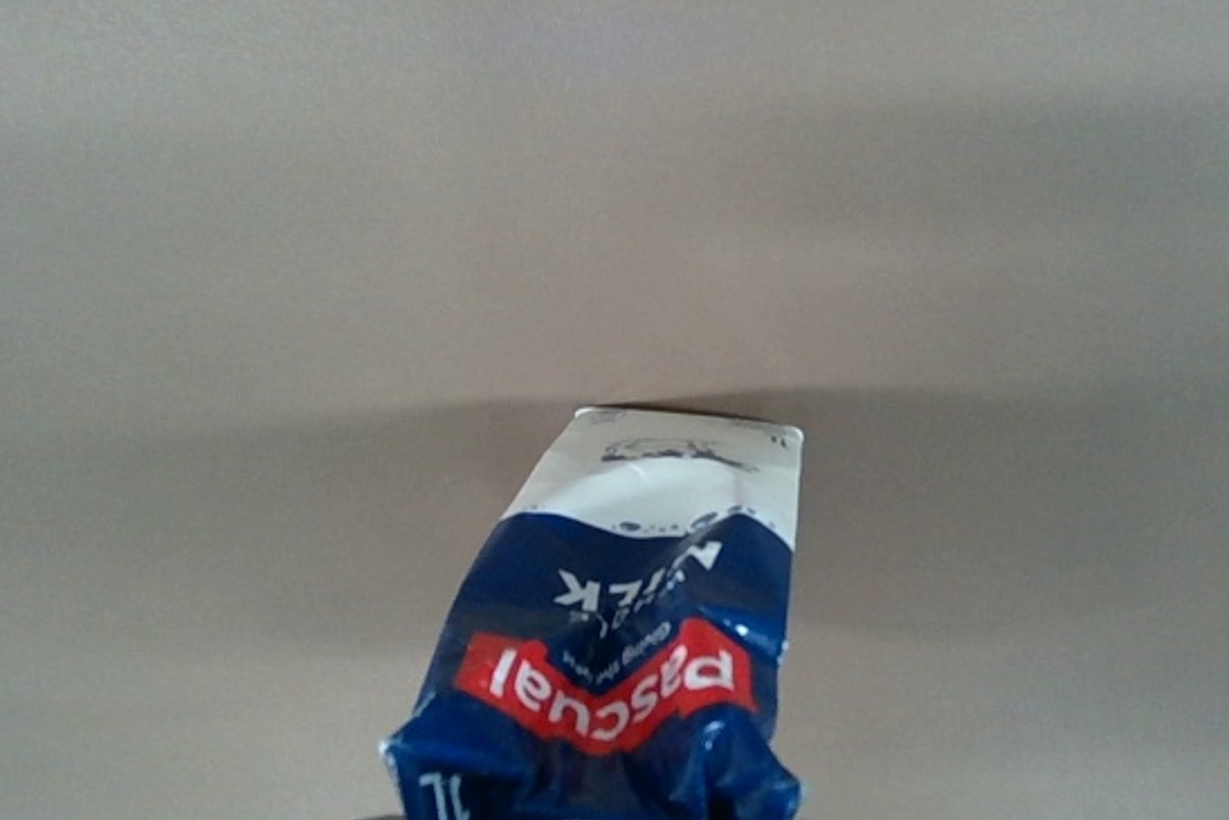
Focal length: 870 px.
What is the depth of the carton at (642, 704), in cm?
12.0
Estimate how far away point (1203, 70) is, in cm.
24.0
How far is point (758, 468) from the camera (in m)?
0.230
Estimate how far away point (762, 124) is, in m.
0.246
